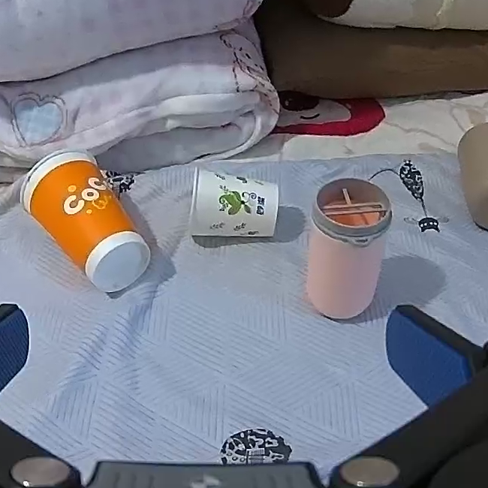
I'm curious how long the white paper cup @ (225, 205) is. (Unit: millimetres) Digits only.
81
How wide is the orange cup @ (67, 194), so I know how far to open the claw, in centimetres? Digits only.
7.0
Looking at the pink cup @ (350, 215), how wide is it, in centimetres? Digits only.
5.9
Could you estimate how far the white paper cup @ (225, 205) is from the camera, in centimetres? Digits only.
51.4
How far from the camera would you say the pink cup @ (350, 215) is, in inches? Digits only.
16.2
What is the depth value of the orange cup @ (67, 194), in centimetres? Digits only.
51.3
